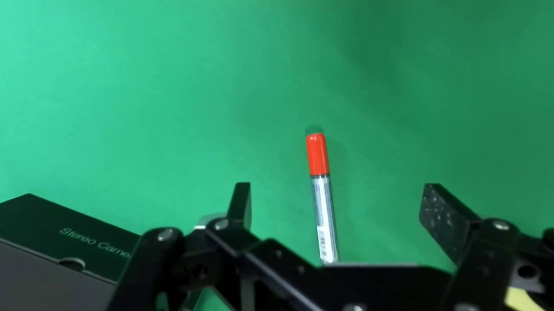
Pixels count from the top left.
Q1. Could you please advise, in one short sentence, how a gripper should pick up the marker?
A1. Please close the jaws gently across the middle of its barrel rather than pulling on its cap.

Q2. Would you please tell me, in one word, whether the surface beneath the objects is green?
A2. Yes

Q3. Estimate the distance between the camera and the point at column 160, row 126.
A3. Roughly 0.299 meters.

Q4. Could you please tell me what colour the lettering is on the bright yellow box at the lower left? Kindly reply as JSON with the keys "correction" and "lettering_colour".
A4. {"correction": "The box at the lower left is dark, not bright yellow.", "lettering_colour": "white"}

Q5. is the camera less than 0.4 meters away from the point at column 329, row 14
A5. Yes

